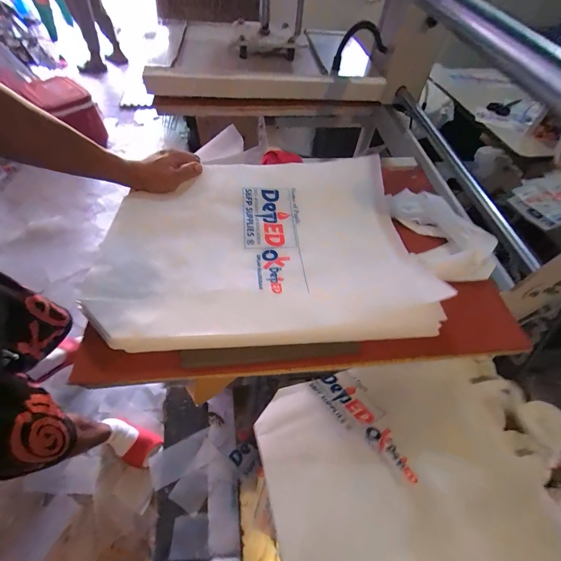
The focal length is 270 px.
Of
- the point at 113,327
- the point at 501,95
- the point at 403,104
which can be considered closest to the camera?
the point at 113,327

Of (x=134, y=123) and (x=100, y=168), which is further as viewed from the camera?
(x=134, y=123)

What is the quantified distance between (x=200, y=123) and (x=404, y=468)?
1751 millimetres

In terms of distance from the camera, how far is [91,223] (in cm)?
162.5

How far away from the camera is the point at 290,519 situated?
0.356 metres

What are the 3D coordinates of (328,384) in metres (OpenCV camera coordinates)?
(0.097, 0.209, 0.546)

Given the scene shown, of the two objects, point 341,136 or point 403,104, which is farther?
point 341,136

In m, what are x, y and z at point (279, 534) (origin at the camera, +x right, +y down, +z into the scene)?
(-0.001, 0.322, 0.346)

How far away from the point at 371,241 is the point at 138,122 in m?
2.510

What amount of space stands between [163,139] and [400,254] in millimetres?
2353

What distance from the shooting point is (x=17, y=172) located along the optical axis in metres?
1.714

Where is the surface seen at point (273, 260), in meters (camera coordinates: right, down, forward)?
(-0.011, -0.032, 0.426)

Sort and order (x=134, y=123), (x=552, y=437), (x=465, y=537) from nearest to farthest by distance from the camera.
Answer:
(x=465, y=537)
(x=552, y=437)
(x=134, y=123)

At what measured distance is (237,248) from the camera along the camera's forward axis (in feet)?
1.423

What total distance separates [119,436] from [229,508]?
0.459 meters

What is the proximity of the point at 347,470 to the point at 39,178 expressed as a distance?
2.294 metres

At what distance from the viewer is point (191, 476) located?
0.954m

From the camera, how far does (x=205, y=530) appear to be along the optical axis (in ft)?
2.893

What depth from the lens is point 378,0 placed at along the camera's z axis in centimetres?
83.4

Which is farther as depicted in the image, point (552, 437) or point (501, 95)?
point (501, 95)

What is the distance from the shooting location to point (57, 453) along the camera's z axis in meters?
0.641

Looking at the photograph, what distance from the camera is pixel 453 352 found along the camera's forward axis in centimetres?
37.5

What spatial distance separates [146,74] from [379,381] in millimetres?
865
